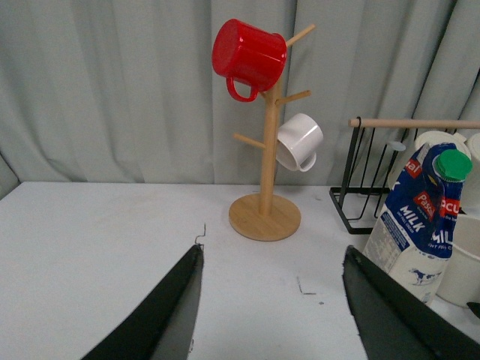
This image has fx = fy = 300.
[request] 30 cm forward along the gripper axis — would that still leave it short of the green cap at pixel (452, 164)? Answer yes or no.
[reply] No
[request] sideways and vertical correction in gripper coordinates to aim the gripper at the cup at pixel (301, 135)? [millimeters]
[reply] In gripper coordinates, pointing the fingers straight at the cup at pixel (301, 135) calls for a shift of 85 mm to the right and 94 mm down.
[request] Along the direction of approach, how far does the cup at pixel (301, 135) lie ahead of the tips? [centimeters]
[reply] 35.6 cm in the pointing direction.
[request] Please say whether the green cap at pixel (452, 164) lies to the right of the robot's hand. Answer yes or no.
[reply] Yes
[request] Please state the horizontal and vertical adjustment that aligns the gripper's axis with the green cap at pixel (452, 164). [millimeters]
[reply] You'd move 198 mm to the right and 57 mm down.
